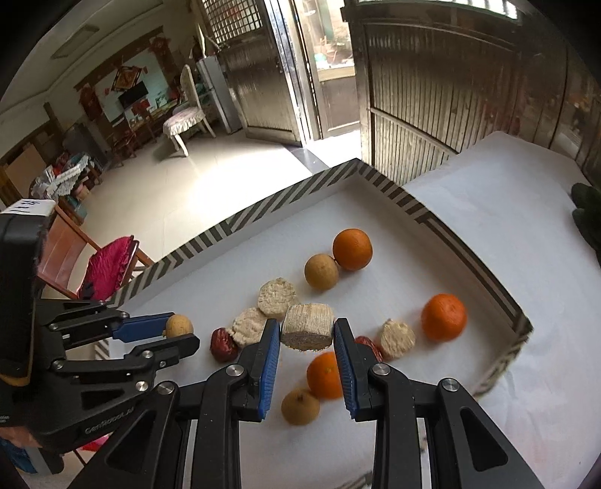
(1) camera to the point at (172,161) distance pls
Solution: 227 centimeters
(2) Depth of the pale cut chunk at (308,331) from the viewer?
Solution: 11 centimeters
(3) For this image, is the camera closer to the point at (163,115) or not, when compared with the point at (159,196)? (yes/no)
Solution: No
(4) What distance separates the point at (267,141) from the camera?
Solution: 192 centimeters
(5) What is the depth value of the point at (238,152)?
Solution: 193 centimeters
